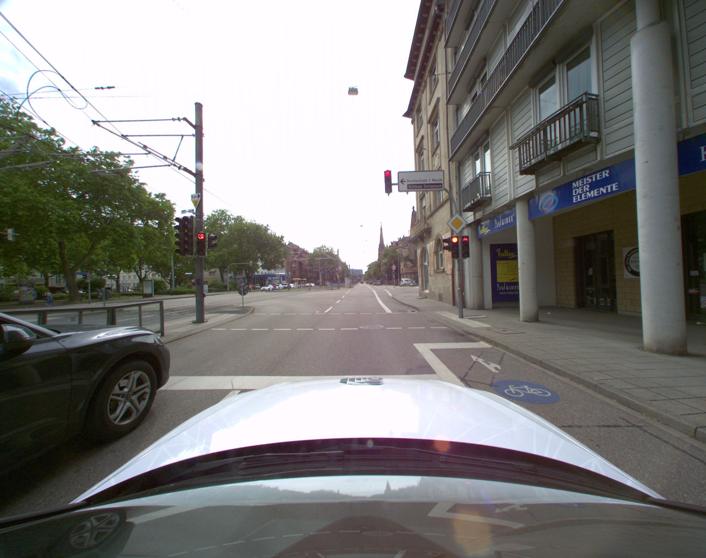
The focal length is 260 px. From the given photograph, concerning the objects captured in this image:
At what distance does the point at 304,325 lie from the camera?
8.72 meters

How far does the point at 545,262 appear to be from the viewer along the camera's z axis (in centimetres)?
1214

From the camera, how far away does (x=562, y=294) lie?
1174cm

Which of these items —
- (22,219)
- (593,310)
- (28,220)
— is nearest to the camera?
(593,310)

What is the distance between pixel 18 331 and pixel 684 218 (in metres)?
13.3

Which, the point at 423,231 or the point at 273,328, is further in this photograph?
the point at 423,231

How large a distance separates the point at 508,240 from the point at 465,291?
2.98 m

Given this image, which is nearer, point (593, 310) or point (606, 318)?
point (606, 318)

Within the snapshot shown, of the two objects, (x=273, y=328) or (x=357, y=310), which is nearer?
(x=273, y=328)

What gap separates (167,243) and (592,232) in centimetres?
4722

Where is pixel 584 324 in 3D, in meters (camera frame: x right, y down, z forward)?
(6.38, 1.31, 7.43)

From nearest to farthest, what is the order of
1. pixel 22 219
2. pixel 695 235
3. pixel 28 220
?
pixel 695 235
pixel 22 219
pixel 28 220

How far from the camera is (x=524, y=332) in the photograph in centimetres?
656

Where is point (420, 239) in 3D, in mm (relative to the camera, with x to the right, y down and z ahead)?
(4729, -2780, 19854)

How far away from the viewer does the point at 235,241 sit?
229 ft

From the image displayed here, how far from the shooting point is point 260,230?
70.2 metres

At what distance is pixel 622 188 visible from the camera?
5.67 m

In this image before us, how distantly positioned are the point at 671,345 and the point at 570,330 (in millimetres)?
2078

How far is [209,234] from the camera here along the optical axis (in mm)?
9498

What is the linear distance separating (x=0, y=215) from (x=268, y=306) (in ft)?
85.7

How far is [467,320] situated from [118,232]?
3531 centimetres

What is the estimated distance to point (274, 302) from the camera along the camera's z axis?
64.0 feet

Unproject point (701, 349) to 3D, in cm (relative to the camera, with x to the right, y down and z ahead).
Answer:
(619, 128, 476)
